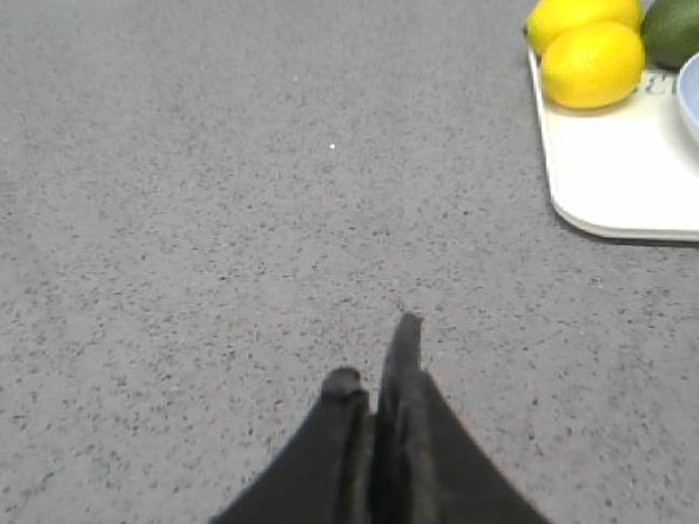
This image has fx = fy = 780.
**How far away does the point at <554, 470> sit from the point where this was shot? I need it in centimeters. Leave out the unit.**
31.4

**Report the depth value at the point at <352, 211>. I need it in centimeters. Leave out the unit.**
46.1

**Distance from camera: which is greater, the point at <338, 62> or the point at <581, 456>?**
point at <338, 62>

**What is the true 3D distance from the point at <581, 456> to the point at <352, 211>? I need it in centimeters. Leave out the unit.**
20.2

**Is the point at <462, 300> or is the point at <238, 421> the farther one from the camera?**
point at <462, 300>

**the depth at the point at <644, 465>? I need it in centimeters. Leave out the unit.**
31.4

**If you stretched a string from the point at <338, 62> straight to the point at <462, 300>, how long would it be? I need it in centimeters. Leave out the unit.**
29.1

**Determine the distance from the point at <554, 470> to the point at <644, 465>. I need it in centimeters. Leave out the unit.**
3.7

